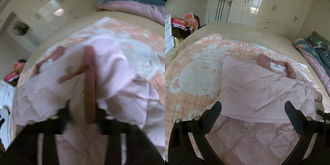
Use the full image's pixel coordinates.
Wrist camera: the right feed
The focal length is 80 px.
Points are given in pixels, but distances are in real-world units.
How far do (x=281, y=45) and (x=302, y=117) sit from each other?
94.5 centimetres

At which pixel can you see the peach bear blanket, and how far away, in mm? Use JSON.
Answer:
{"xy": [193, 78], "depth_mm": 247}

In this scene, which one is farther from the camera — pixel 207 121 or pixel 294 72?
pixel 294 72

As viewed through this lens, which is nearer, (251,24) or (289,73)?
(289,73)

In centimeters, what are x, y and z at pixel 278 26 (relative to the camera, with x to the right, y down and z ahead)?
(92.2, -176.7, 183.1)

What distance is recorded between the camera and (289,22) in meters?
1.65

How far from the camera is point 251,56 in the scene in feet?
1.41

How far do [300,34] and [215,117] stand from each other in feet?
10.02

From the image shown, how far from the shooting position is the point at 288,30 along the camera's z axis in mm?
1905

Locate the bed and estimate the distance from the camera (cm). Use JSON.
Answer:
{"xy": [242, 34], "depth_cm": 68.5}

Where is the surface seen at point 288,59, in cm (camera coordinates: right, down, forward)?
(30.3, -17.1, 51.4)

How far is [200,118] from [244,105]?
4.93 inches

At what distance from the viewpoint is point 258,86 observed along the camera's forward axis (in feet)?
0.71

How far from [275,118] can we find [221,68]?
0.28 m

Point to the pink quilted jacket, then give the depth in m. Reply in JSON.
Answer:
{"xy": [252, 96], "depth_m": 0.198}

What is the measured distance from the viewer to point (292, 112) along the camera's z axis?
7.8cm

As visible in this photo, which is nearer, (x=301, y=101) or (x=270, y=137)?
(x=270, y=137)

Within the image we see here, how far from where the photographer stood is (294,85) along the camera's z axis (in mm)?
254

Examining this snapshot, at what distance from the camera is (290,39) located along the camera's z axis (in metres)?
2.15

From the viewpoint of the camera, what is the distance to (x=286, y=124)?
0.21 meters
